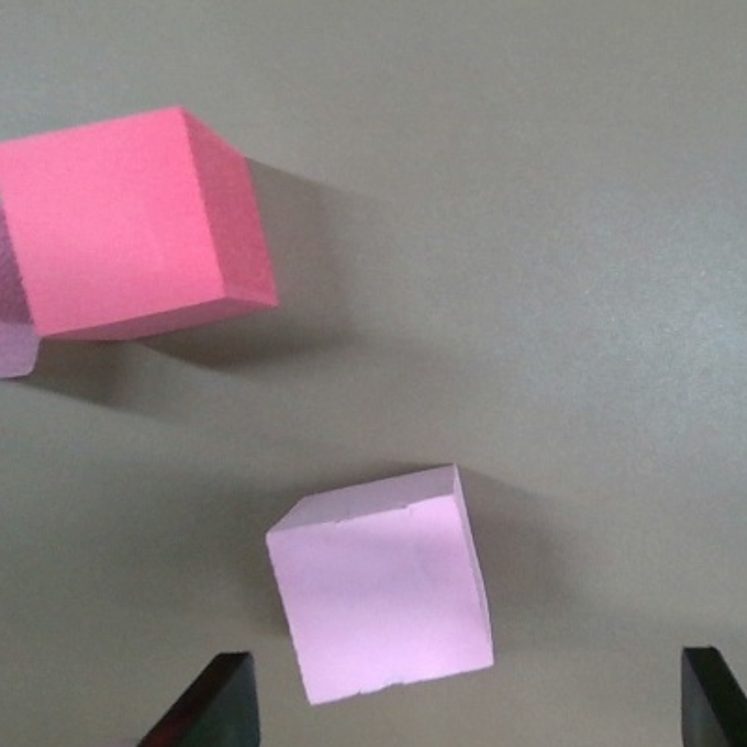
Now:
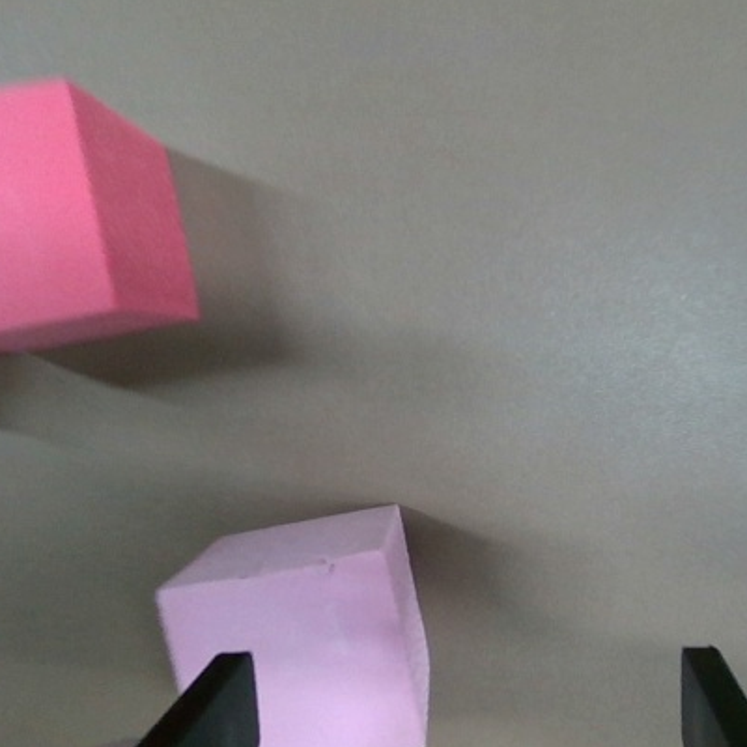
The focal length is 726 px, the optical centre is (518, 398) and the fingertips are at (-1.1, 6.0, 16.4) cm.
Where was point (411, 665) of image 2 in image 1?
[479, 595]
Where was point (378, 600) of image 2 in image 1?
[449, 539]
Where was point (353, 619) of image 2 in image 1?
[430, 555]
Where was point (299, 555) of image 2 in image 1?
[382, 503]
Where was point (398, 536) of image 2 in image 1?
[458, 492]
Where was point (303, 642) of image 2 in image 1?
[388, 575]
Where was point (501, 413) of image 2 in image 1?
[544, 382]
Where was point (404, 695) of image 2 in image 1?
[474, 620]
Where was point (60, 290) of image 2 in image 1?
[178, 283]
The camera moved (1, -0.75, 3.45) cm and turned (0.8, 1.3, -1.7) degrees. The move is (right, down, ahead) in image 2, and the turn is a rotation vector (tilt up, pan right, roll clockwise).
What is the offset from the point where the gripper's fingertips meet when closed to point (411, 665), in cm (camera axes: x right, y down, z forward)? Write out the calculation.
In image 1: (479, 595)
Lens distortion: small
Without the rotation = (479, 595) rotated by (-0.8, -1.3, 1.7) degrees = (456, 605)
Parallax in y = 605 - 665 = -60 px
Pixels from centre = 605 - 398 = 207 px
Depth = (focal length · move down - pixels from centre · move ahead) / parallax = (726 · (-0.75) - 207 · 3.45) / (-60) = (-544.5 - 714.15) / (-60) = -1258.65 / (-60) = 21.0 cm
Right of the camera = (x - centre x) · depth / focal length = (411 - 518) · 21.0 / 726 = -3.1 cm
Down from the camera = (y - centre y) · depth / focal length = (665 - 398) · 21.0 / 726 = 7.7 cm
From the fingertips = (right, down, depth) - fingertips = (-3.1, 7.7, 21.0) - (-1.1, 6.0, 16.4) = (-2.0, 1.7, 4.6) cm
Would the fingertips close on that exact spot? no
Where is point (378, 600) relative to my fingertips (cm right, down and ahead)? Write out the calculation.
In image 1: (449, 539)
Lens distortion: small
Without the rotation = (449, 539) rotated by (-0.8, -1.3, 1.7) degrees = (428, 548)
Parallax in y = 548 - 600 = -52 px
Pixels from centre = 548 - 398 = 150 px
Depth = (focal length · move down - pixels from centre · move ahead) / parallax = (726 · (-0.75) - 150 · 3.45) / (-52) = (-544.5 - 517.5) / (-52) = -1062 / (-52) = 20.4 cm
Right of the camera = (x - centre x) · depth / focal length = (378 - 518) · 20.4 / 726 = -3.9 cm
Down from the camera = (y - centre y) · depth / focal length = (600 - 398) · 20.4 / 726 = 5.7 cm
From the fingertips = (right, down, depth) - fingertips = (-3.9, 5.7, 20.4) - (-1.1, 6.0, 16.4) = (-2.8, -0.3, 4.0) cm
Would the fingertips close on that exact spot? no
